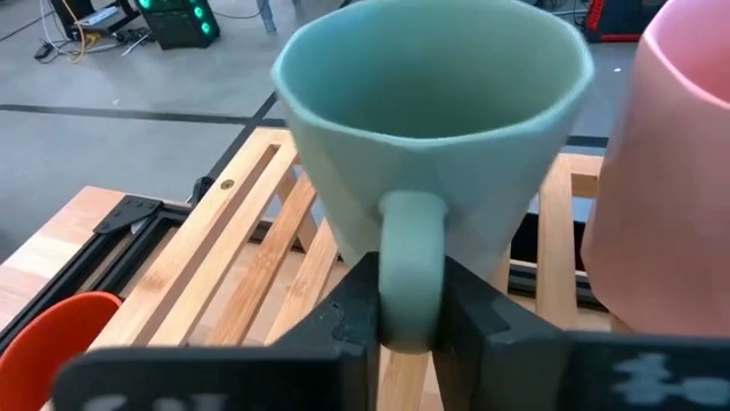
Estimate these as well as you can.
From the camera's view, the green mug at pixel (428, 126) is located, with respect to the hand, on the right.
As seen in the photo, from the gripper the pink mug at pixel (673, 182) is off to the right.
